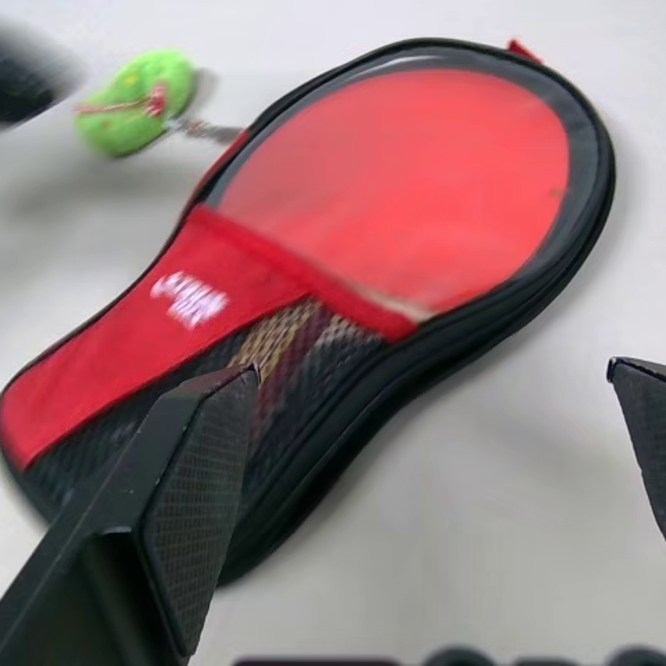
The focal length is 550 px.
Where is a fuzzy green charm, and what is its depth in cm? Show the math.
Location: (121, 118)
Edges: (92, 146), (187, 61)
Apparent span = √((187 − 92)² + (146 − 61)²) = 127 px
True span ≈ 7.7 cm
Depth = focal length × true span ÷ apparent span = 550 × 7.7 ÷ 127 = 33.3 cm
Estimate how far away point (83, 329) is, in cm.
22.5
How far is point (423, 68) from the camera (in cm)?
26.5
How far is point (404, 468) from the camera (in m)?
0.192
